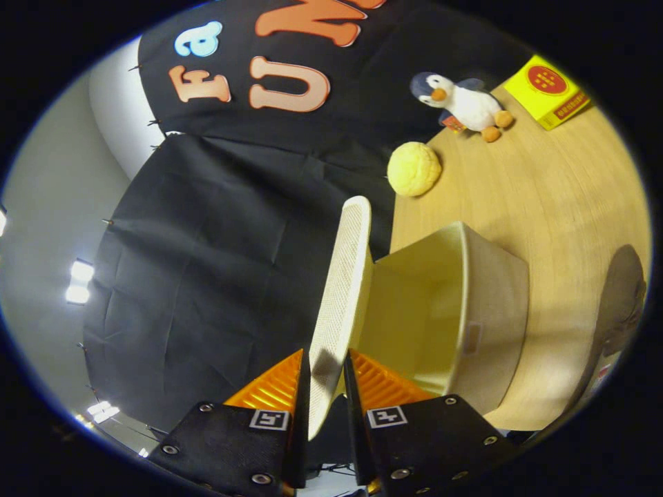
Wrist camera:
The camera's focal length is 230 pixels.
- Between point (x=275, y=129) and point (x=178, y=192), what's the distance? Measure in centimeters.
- ~58.2 cm
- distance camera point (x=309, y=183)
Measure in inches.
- ~41.3 in
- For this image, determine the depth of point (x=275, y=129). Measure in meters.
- ~0.911 m
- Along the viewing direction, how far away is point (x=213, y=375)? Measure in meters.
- ~0.708 m
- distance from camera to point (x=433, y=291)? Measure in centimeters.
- ~41.5 cm
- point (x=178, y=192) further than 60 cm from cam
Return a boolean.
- True
